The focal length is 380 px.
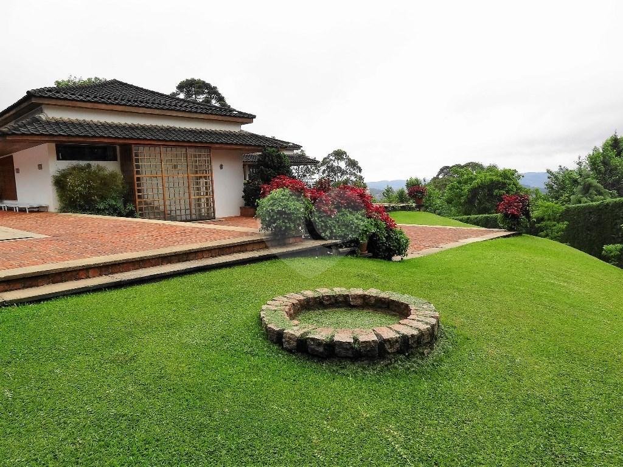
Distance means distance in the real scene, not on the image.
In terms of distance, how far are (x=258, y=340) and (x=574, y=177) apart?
3001cm

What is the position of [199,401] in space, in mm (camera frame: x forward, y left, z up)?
(2250, 662, -989)

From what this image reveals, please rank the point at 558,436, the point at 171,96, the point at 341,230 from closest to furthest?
the point at 558,436 → the point at 341,230 → the point at 171,96

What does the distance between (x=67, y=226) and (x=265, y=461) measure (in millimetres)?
8031

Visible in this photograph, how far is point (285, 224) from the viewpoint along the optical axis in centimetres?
624

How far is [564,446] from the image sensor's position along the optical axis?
200cm

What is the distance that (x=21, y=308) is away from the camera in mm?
3404

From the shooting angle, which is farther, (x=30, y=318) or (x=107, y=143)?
(x=107, y=143)

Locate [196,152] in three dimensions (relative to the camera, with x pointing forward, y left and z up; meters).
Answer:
(12.76, 3.86, 2.72)

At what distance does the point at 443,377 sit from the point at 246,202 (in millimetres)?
11961

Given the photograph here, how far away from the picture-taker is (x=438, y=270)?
5.72 metres

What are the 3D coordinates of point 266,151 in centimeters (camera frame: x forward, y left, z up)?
(1334, 159, 288)

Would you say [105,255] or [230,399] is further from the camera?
[105,255]

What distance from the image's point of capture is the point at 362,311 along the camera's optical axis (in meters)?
3.71

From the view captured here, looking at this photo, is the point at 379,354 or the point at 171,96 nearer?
the point at 379,354

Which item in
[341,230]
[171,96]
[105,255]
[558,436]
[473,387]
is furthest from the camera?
[171,96]

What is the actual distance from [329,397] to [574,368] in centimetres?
185

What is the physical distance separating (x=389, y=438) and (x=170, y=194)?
38.7 feet

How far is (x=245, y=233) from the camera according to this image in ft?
22.6

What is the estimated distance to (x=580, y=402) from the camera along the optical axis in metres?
2.36

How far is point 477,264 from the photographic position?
6.28 m

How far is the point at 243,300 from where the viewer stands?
12.9 feet

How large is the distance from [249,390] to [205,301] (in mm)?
1670
